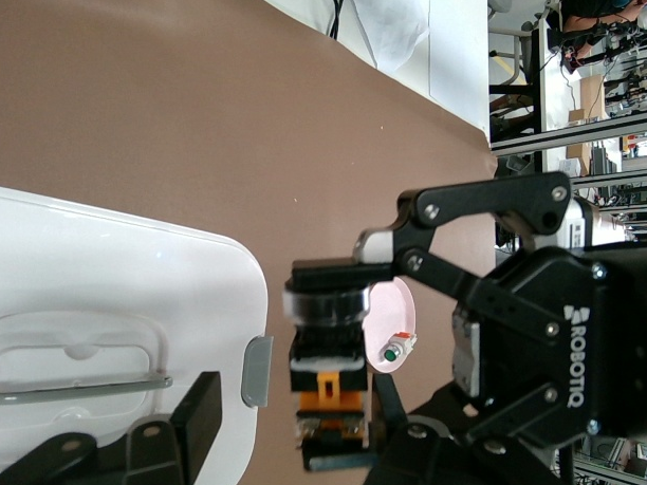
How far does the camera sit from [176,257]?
318 mm

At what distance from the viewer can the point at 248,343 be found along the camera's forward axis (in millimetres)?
365

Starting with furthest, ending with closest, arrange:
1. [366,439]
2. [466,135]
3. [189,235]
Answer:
[466,135] > [189,235] > [366,439]

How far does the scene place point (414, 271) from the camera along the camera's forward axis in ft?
0.467

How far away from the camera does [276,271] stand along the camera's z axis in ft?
1.938

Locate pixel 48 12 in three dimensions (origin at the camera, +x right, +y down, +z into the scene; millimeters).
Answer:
(-264, -220, 393)

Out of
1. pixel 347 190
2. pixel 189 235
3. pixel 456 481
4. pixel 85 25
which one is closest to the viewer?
pixel 456 481

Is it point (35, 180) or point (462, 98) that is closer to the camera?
point (35, 180)

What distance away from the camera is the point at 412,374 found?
2.754 feet

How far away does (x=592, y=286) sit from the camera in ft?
0.459

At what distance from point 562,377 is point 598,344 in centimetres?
1.7

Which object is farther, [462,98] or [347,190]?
[462,98]

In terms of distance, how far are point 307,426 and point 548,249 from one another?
0.103m

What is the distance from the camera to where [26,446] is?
242mm

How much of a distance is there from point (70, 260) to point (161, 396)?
119mm

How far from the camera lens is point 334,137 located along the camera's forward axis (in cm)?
69.7

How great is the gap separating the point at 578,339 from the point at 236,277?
0.896 feet

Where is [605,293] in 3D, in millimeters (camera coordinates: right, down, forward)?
(97, 18, 140)

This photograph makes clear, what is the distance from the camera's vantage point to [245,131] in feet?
1.843

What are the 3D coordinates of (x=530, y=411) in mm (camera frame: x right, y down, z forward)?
(72, 59, 140)

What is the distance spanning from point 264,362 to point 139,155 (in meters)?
0.267

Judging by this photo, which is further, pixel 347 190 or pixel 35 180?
pixel 347 190

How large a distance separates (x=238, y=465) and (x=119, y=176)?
1.028 ft
